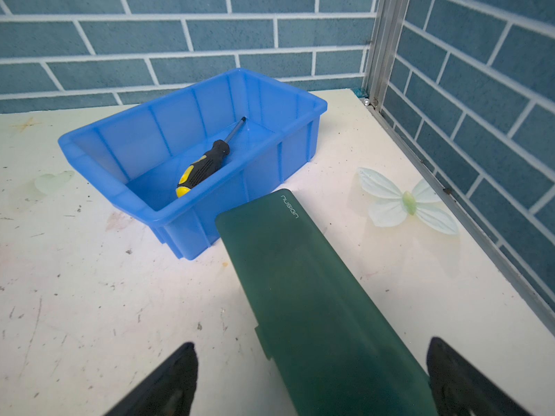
> Along the gripper's forward direction, how far do the fingertips have left to the dark green slab @ (349,369) in cm? Round it.
2cm
> To center the gripper on the screwdriver @ (211,161), go left or right?
Left
> Robot, is the bright blue bin @ (132,153) under 10cm from your finger tips?
Nope
> Going 7cm along the direction the fingers point: short of the screwdriver @ (211,161) still?
Yep
> Align with the dark green slab @ (349,369): left or right?
Right
